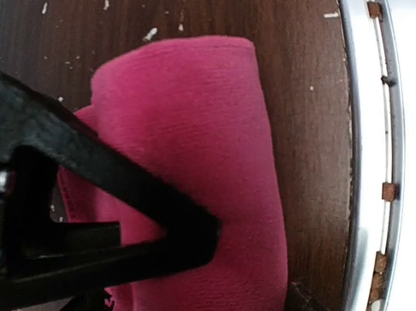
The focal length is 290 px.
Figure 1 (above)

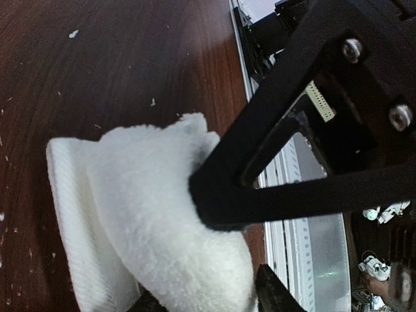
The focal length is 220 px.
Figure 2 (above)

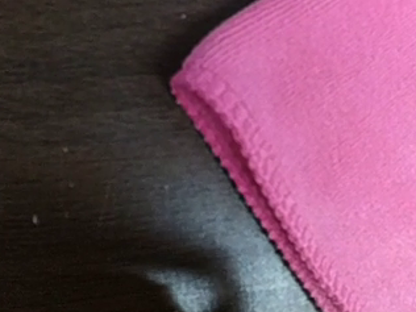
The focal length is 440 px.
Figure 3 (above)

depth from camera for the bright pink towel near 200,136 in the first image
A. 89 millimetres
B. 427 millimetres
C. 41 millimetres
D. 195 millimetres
A. 89 millimetres
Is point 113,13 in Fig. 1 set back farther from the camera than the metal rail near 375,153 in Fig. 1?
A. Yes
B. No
A. Yes
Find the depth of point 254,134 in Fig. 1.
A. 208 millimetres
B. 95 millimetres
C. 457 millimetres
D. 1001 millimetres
B. 95 millimetres
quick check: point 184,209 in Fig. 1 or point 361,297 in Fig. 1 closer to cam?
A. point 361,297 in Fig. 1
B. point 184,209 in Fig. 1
B. point 184,209 in Fig. 1
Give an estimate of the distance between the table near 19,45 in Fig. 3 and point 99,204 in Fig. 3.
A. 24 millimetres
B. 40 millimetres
B. 40 millimetres
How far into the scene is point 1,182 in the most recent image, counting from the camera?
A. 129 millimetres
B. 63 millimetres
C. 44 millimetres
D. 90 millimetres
D. 90 millimetres
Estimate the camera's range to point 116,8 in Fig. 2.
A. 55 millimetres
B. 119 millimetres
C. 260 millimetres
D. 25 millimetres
B. 119 millimetres
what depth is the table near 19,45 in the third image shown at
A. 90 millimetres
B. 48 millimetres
A. 90 millimetres
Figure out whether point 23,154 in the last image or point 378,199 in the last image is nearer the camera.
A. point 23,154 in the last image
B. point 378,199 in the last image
A. point 23,154 in the last image
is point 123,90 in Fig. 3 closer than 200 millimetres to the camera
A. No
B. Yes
B. Yes
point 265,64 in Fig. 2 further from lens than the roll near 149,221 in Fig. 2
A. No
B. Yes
B. Yes
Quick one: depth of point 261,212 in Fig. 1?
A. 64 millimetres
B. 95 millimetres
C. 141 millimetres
B. 95 millimetres
